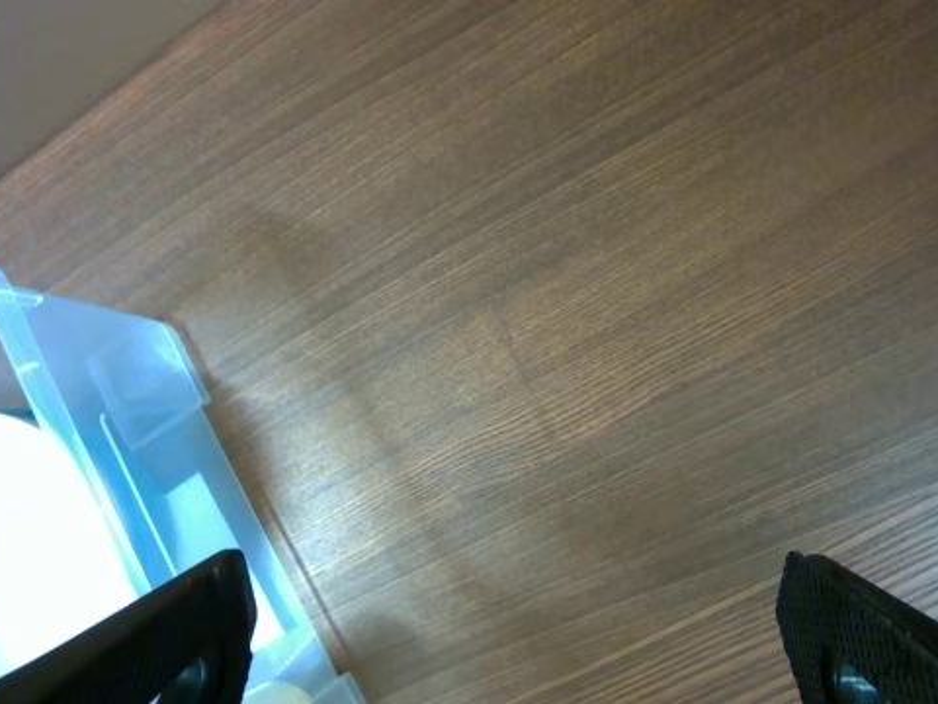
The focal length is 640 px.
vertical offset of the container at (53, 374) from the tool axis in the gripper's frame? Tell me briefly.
The gripper should go 2.7 in down.
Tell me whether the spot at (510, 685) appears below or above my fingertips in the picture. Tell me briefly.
In the picture, the spot at (510, 685) is below the fingertips.
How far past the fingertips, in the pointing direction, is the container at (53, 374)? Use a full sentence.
The gripper's remaining advance to be level with the container at (53, 374) is 8.1 in.
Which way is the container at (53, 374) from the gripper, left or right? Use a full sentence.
The lateral correction needed for the container at (53, 374) is to the left.
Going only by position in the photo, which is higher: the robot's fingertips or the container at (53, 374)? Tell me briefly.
In the photo, the container at (53, 374) appears higher than the robot's fingertips.
